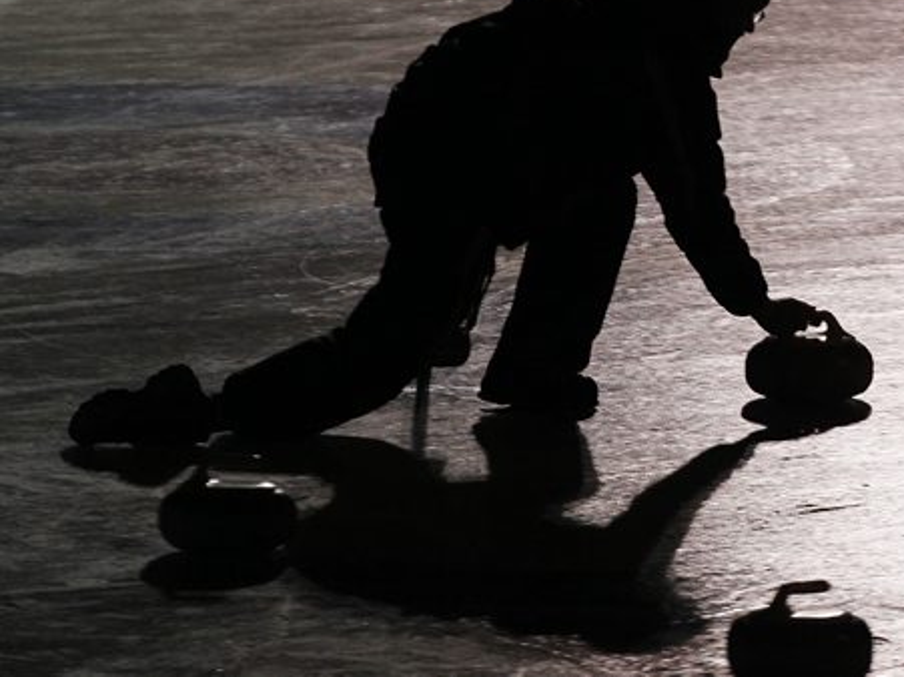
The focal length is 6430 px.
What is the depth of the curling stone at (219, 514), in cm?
1566.4
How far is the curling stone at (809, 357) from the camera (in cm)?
1834.4
